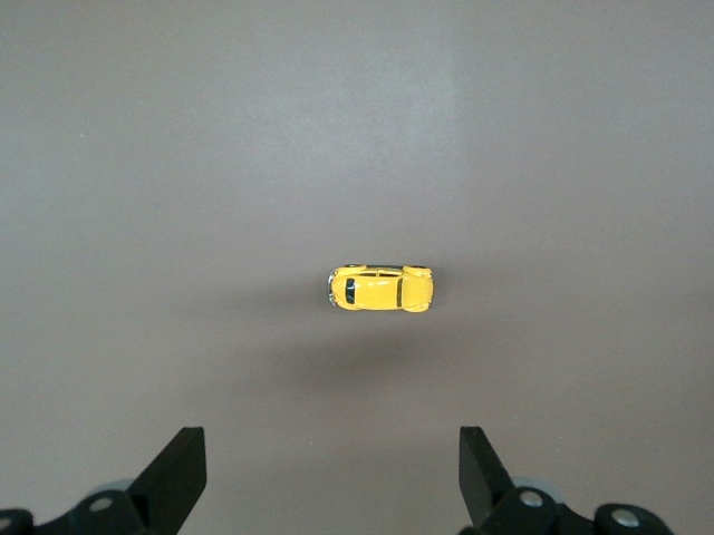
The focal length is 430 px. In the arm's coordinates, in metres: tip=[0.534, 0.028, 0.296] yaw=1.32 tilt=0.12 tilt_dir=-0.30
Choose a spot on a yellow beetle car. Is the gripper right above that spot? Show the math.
Yellow beetle car: at (358, 287)
Spot straight below the gripper: (351, 276)
Gap right in the image ≈ 0.007 m
Gap up in the image ≈ -0.010 m
Image right, in the arm's axes = (cos(yaw), sin(yaw)) = (cos(1.32), sin(1.32)) = (0.248, 0.969)
Image up, in the arm's axes = (-sin(yaw), cos(yaw)) = (-0.969, 0.248)
Move = gap right * image right + gap up * image up = 0.007 * (0.248, 0.969) + (-0.010) * (-0.969, 0.248) = (0.011, 0.004) m
New position = tip + move = (0.534, 0.028) + (0.011, 0.004) = (0.545, 0.032) m
Length of the move = sqrt(0.011^2 + 0.004^2) = 0.012 m
Lined up (within 0.02 m)? 0.012 < 0.02, so yes
